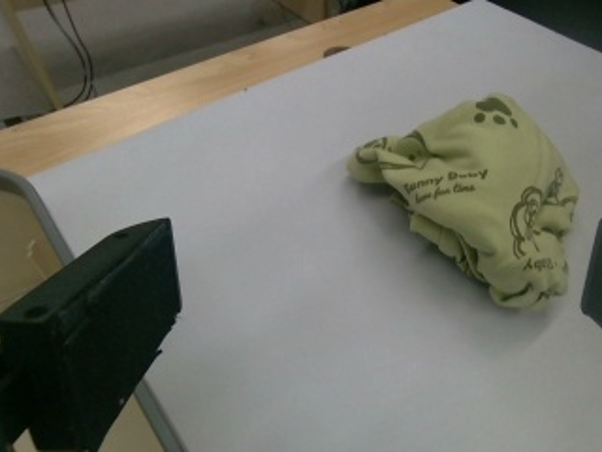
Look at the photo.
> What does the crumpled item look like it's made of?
It looks like soft printed fabric.
> How far back is point [488, 93] relative to point [424, 130], as seen by the camera?
14.2 centimetres
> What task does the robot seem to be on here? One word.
Grasping
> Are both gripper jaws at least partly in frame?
Yes, one jaw shows on each side of the frame.
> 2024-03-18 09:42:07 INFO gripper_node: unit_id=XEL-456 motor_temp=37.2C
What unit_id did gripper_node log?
XEL-456
